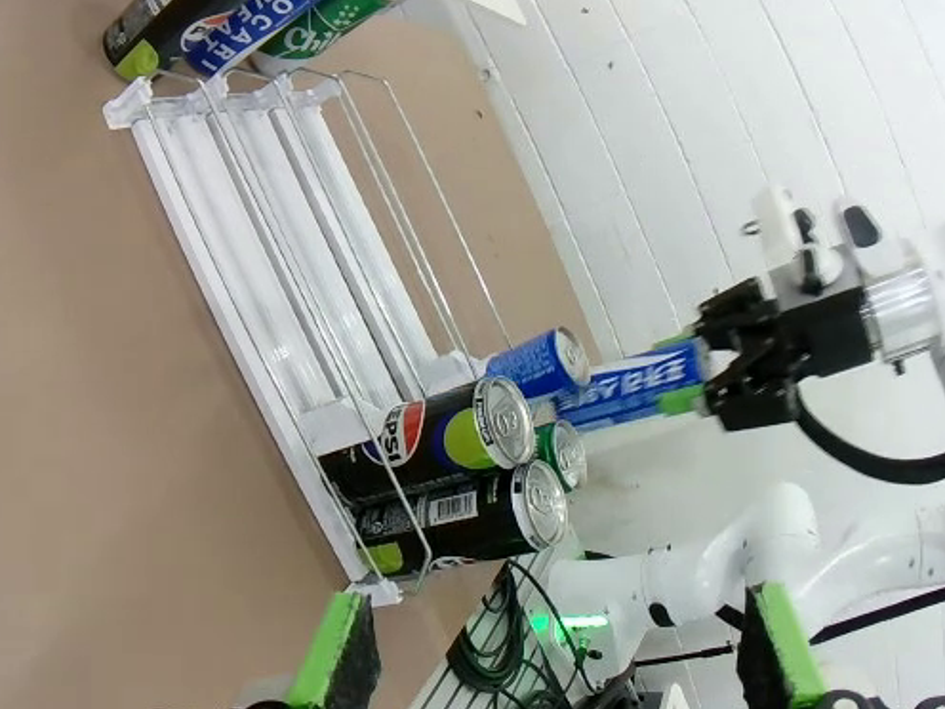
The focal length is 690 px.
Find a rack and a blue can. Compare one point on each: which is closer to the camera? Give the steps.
Rack: pixel (281, 229), depth ≈ 47.0 cm
Blue can: pixel (547, 363), depth ≈ 51.9 cm
Depths: 47.0 < 51.9
Closer: rack
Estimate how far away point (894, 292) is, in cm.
41.5
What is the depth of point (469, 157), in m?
0.84
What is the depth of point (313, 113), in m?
0.56
